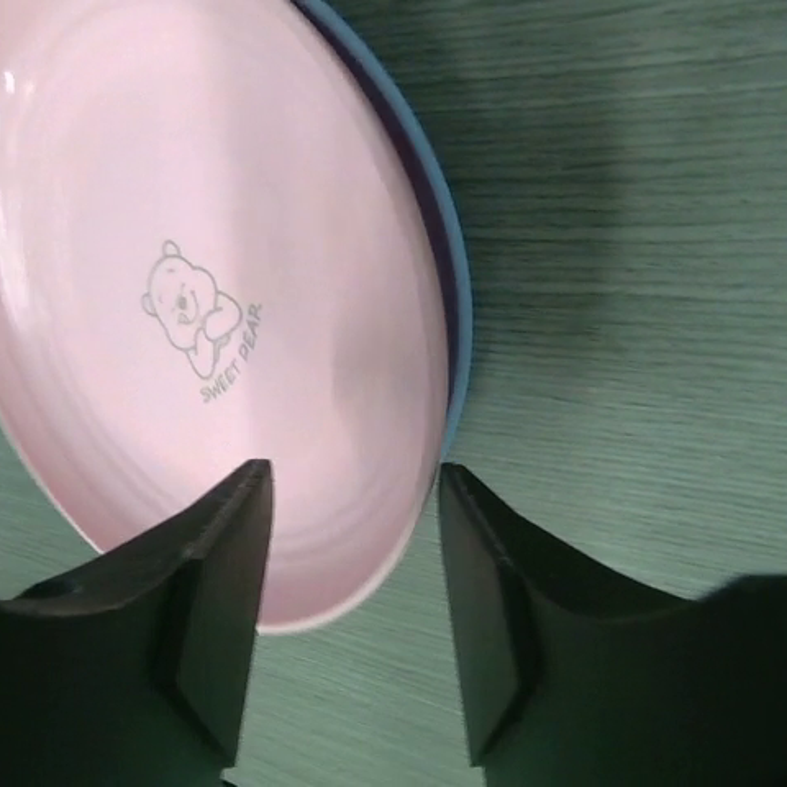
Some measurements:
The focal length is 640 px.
[INFO] L/R offset from the fingertips to the pink plate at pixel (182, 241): left 5.1 centimetres
[INFO] TCP approach offset of the pink plate: 7.3 centimetres
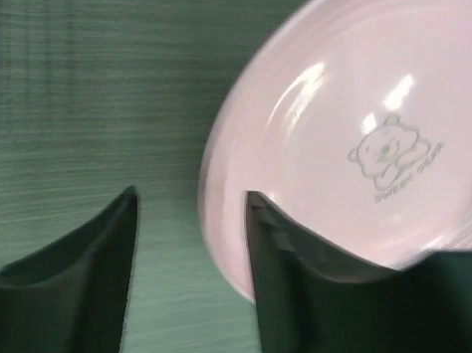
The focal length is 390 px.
[INFO] L/R offset from the fingertips to the pink plate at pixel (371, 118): right 8.3 centimetres
[INFO] TCP approach offset of the pink plate: 4.6 centimetres
